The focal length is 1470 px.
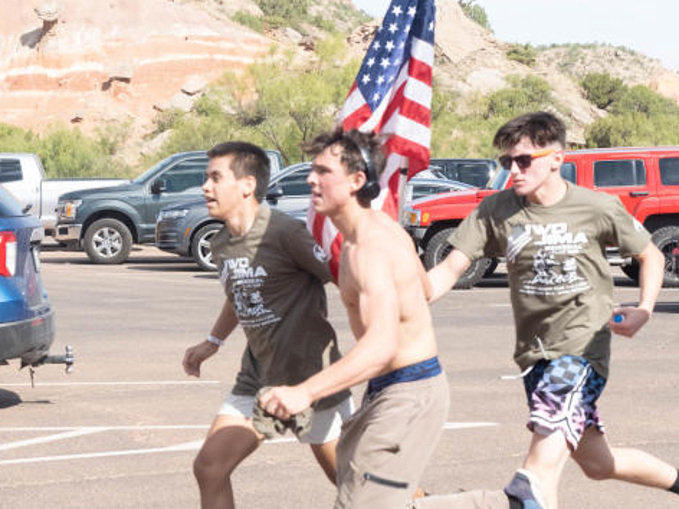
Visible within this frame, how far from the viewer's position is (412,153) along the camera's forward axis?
21.2 ft

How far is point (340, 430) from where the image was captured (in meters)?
5.45

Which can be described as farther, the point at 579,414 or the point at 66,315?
the point at 66,315

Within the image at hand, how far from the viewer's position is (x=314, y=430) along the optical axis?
546 cm

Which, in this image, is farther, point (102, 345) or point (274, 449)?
point (102, 345)

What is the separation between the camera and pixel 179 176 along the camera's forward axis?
93.1 ft

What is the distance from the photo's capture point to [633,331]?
5625 mm

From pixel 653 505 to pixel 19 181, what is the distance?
77.7 ft

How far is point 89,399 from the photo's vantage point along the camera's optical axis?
10838 mm

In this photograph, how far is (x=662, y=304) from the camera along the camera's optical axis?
19455 mm

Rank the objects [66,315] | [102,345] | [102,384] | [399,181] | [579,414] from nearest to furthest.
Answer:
[579,414], [399,181], [102,384], [102,345], [66,315]

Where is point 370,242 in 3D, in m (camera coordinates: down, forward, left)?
(-0.04, 4.63, -0.10)

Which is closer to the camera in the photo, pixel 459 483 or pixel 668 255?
pixel 459 483

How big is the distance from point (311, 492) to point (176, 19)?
210 ft

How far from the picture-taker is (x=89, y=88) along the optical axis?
6597 centimetres

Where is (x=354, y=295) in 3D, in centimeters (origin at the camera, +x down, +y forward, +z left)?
(13, 464, -5)

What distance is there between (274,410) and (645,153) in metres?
19.4

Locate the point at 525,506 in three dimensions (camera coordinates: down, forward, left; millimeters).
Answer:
(863, 4993, -637)

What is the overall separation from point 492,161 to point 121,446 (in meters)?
21.1

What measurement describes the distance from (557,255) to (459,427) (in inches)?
162

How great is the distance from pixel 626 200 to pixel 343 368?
18.7 meters

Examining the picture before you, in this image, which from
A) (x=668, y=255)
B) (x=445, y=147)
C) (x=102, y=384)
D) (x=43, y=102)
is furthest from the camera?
(x=43, y=102)

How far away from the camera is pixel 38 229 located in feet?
34.3
